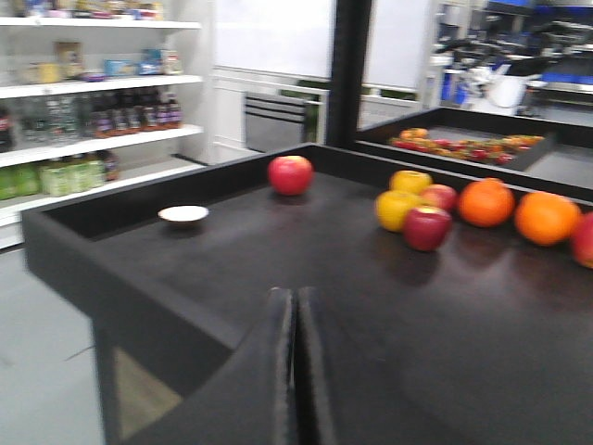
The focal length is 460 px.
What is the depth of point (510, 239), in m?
0.855
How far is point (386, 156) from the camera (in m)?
1.190
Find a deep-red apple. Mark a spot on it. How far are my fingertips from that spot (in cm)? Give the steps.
Where the fingertips would meet: at (295, 324), depth ≈ 12.0 cm
Deep-red apple: at (289, 171), depth ≈ 97.9 cm
Ahead = object depth − fingertip depth = 97.9 − 12.0 = 85.9 cm
Right of the fingertips ≈ -1.2 cm
Down from the fingertips ≈ -11.1 cm
Straight-line distance = √(ahead² + right² + down²) = √(85.9² + (-1.2)² + (-11.1)²) = 86.6 cm
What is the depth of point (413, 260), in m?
0.760
